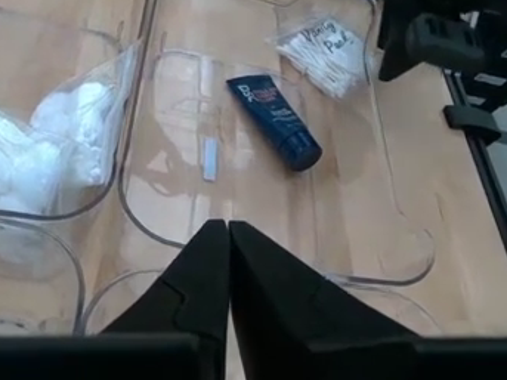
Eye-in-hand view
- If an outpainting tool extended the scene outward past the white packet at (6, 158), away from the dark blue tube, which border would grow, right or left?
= left
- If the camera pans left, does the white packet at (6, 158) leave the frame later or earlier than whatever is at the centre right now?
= later
